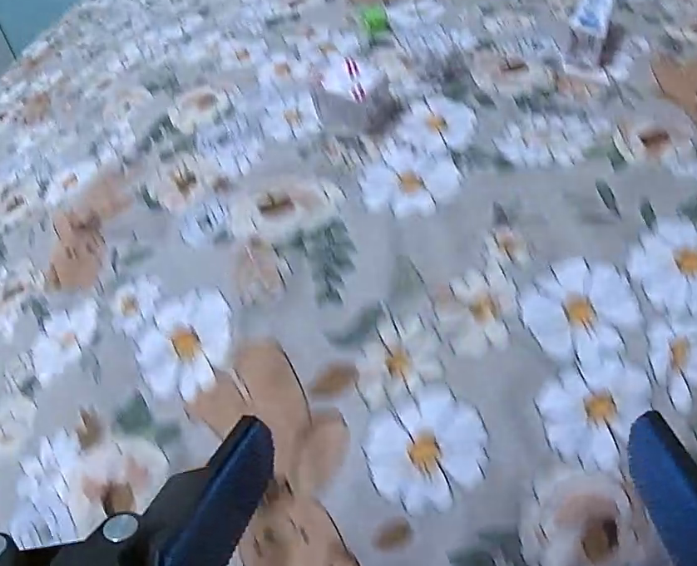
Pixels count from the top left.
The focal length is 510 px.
In the real scene, the spot at x=91, y=315 and the spot at x=388, y=325 are separated by 247 mm, point to point.
Looking through the camera, the spot at x=392, y=29 is about 573 mm away.
Looking through the camera, the spot at x=139, y=93 is about 628 mm away.
